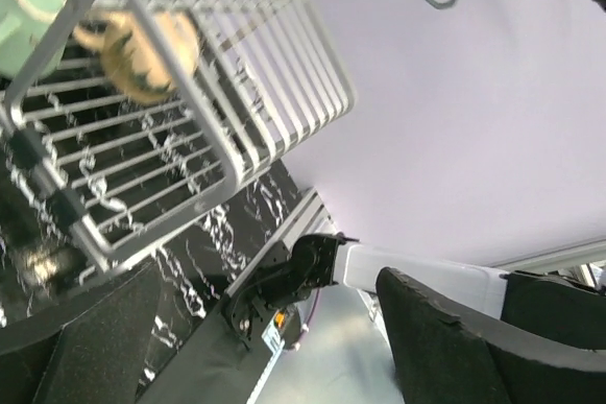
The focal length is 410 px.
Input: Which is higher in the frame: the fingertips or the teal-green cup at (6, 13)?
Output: In the frame, the teal-green cup at (6, 13) appears higher than the fingertips.
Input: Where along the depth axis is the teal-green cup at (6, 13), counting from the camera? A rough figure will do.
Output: The teal-green cup at (6, 13) is at a depth of 33 centimeters.
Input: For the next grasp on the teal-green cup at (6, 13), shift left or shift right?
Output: To grasp the teal-green cup at (6, 13), the jaws have to slide left.
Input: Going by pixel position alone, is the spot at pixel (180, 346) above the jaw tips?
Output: No.
